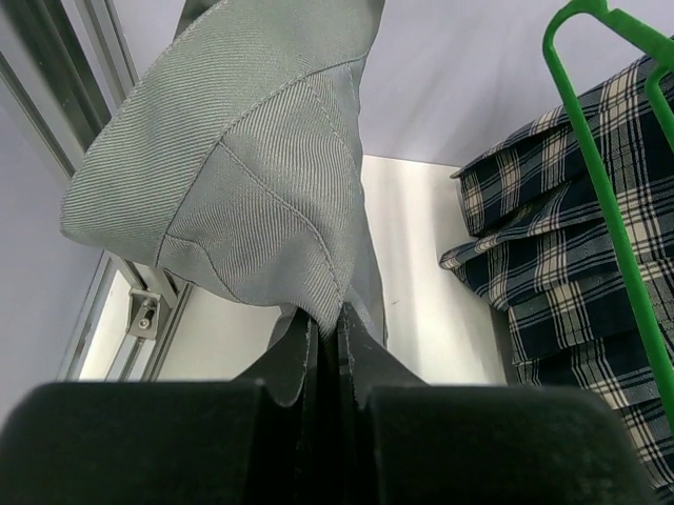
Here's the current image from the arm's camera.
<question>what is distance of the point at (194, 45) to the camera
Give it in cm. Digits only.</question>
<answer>13.6</answer>
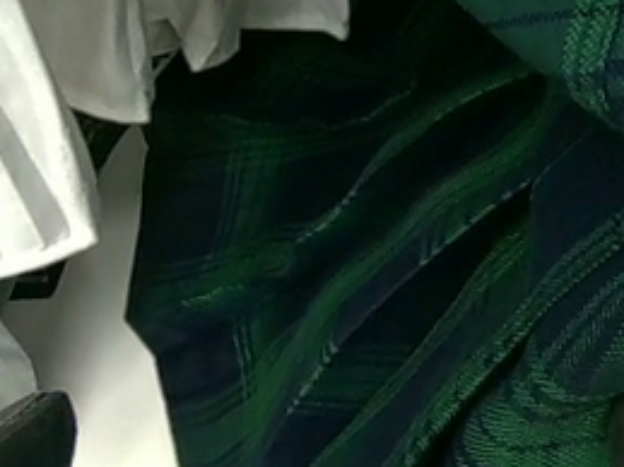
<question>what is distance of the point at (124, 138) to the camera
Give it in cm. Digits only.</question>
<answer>44.2</answer>
